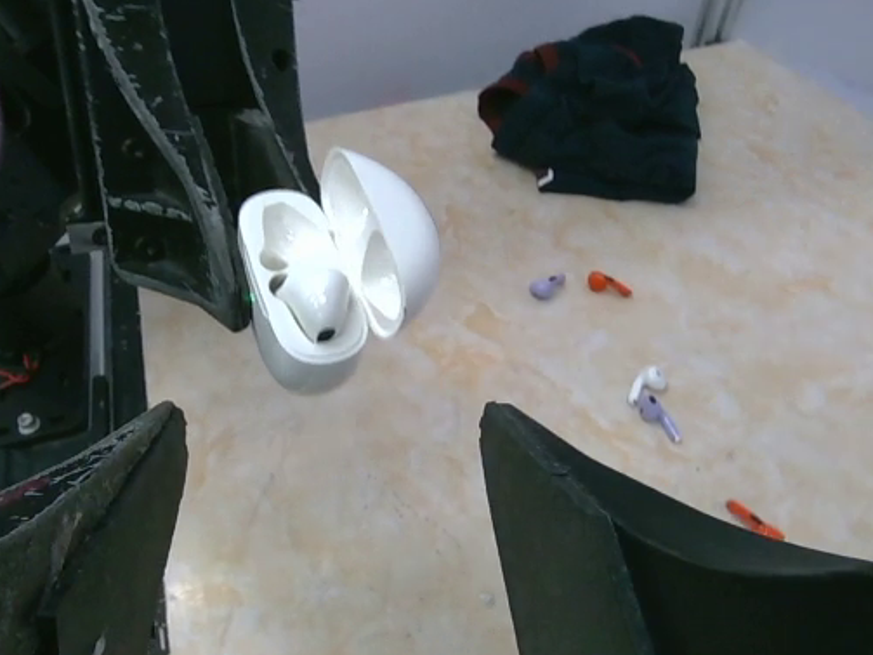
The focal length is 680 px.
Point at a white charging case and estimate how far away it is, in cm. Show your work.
Location: (374, 231)
Endpoints: (253, 314), (430, 214)
Size in the image = sqrt((430 - 253)**2 + (314 - 214)**2) = 203 px
Real size ~ 4.4 cm
Distance from the camera = focal length * real size / size in the image = 680 * 4.4 / 203 = 14.7 cm
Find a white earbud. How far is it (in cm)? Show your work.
Location: (315, 292)
Endpoints: (296, 267), (341, 326)
Size in the image = sqrt((341 - 296)**2 + (326 - 267)**2) = 74 px
Real size ~ 1.6 cm
Distance from the camera = focal length * real size / size in the image = 680 * 1.6 / 74 = 14.7 cm
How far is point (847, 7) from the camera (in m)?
0.672
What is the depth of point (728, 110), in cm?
67.6
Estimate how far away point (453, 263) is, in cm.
53.8
